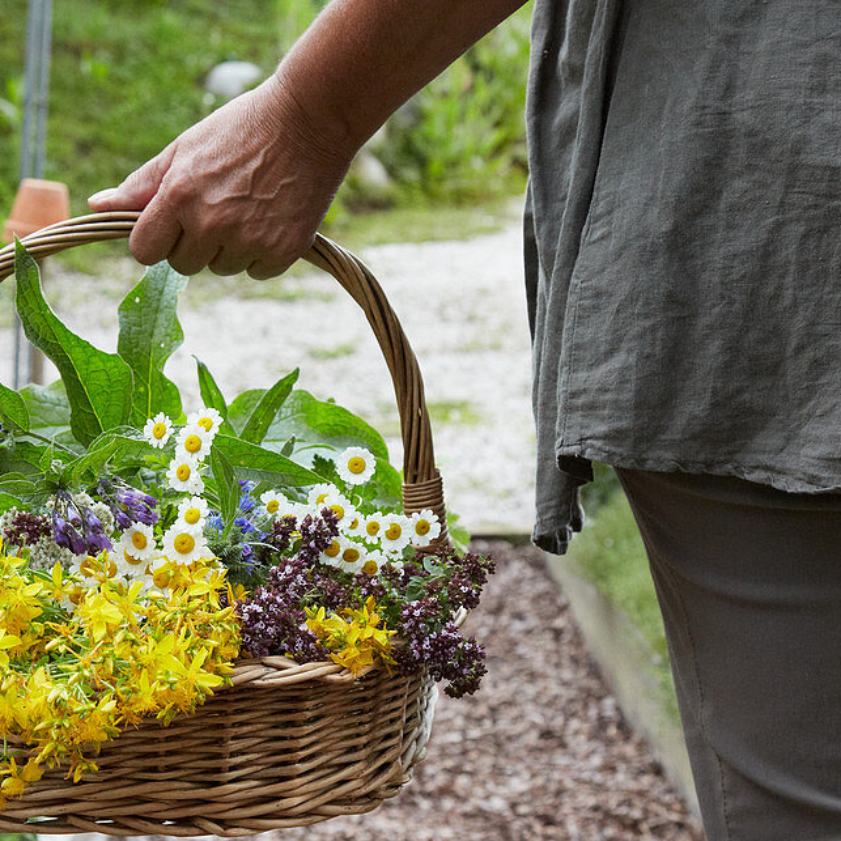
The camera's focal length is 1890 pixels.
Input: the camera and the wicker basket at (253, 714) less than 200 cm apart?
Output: Yes.
